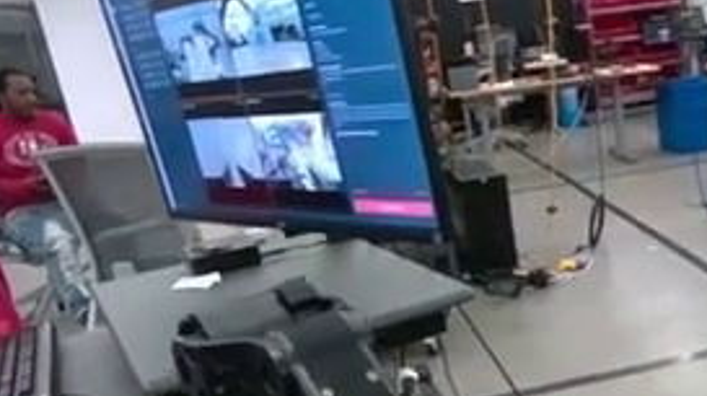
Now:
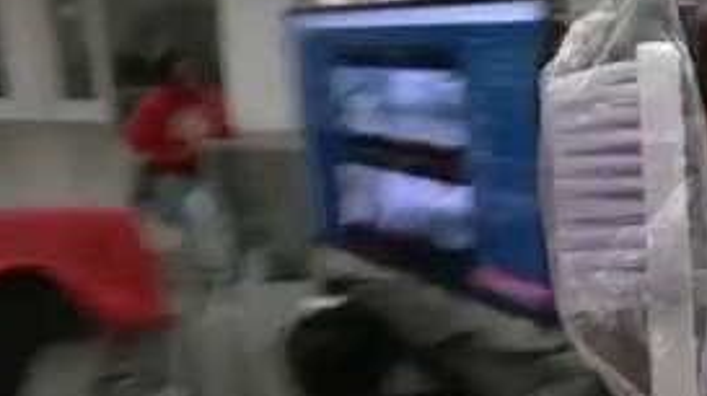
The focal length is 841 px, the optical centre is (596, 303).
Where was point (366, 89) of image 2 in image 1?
[195, 30]
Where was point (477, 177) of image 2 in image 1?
[331, 98]
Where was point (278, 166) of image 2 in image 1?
[130, 171]
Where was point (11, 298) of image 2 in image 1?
out of view
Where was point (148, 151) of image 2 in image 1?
out of view
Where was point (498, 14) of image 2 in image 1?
out of view
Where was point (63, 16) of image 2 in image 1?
out of view
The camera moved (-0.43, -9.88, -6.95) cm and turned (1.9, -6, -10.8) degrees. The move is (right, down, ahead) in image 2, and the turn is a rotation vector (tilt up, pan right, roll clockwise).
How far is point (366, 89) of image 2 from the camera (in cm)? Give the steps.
Match in image 1: (195, 30)
Lens distortion: small
With the camera's turn undone = (195, 30) rotated by (-1.9, 6, 10.8) degrees = (353, 12)
Parallax in y = 12 - 89 = -77 px
Pixels from centre = 12 - 303 = -291 px
Depth = (focal length * move down - pixels from centre * move ahead) / parallax = (841 * (-9.88) - (-291) * (-6.95)) / (-77) = (-8309.08 - 2022.45) / (-77) = -10331.53 / (-77) = 134.2 cm
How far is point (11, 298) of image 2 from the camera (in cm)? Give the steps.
Match in image 1: out of view, so can't triangulate
Depth ~ 152.9 cm
